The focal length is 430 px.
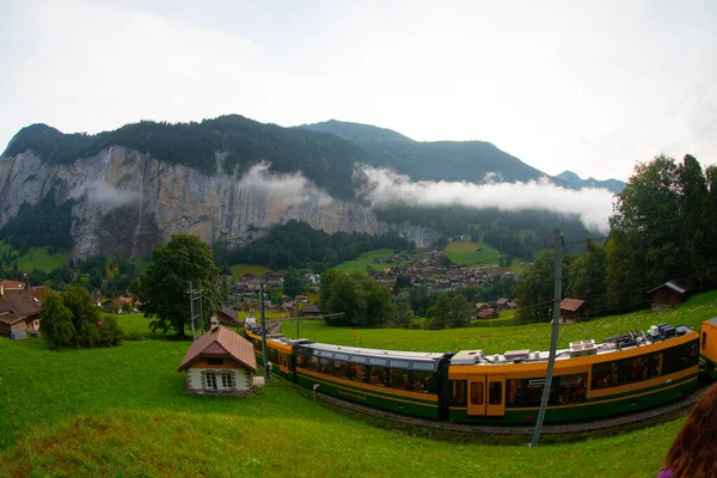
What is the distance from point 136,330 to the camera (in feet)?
147

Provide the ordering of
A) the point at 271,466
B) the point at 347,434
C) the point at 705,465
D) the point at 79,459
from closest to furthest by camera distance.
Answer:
the point at 705,465, the point at 79,459, the point at 271,466, the point at 347,434

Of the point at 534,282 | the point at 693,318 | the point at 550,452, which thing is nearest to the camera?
the point at 550,452

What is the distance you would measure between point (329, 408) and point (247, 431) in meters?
8.85

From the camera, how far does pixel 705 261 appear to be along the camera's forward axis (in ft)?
121

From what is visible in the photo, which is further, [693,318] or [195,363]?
[693,318]

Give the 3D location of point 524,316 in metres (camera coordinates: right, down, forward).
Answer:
(21.72, 10.12, 56.94)

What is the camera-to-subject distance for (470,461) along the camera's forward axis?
13.5 m

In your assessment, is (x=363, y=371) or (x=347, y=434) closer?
(x=347, y=434)

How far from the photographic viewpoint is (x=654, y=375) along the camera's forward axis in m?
16.4

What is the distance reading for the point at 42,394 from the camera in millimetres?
18656

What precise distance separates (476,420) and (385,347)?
19559mm

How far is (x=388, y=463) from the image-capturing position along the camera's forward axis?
13.1 m

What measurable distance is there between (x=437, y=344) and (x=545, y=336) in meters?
7.93

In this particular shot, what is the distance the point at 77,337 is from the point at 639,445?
33012 mm

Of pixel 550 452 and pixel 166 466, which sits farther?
pixel 550 452

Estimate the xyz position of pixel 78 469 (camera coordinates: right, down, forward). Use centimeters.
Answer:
(-579, 475, 896)

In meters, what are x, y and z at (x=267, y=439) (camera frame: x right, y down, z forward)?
(-2.88, 6.31, 13.68)

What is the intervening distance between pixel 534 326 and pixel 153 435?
133ft

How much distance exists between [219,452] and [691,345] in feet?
57.9

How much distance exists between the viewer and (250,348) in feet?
83.8

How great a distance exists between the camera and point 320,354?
947 inches

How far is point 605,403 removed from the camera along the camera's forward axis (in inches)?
642
